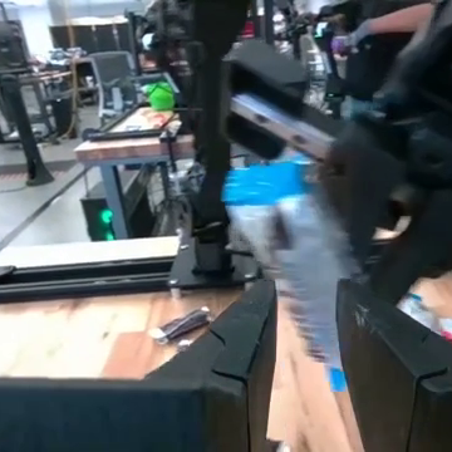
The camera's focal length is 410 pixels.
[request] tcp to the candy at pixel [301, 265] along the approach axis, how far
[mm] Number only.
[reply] 14
